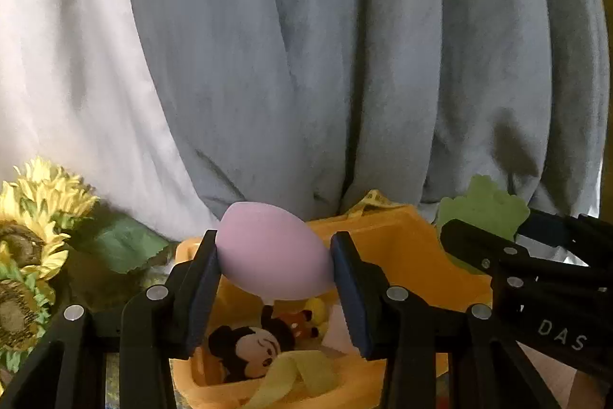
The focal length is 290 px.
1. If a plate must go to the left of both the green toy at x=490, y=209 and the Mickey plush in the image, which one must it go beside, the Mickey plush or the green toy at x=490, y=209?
the Mickey plush
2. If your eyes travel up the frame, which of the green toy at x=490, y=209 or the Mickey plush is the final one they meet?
the green toy
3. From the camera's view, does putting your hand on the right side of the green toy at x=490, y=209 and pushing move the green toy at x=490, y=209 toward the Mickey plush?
yes
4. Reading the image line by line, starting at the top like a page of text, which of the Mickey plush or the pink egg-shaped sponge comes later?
the Mickey plush
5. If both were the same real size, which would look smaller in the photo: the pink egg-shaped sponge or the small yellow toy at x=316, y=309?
the small yellow toy
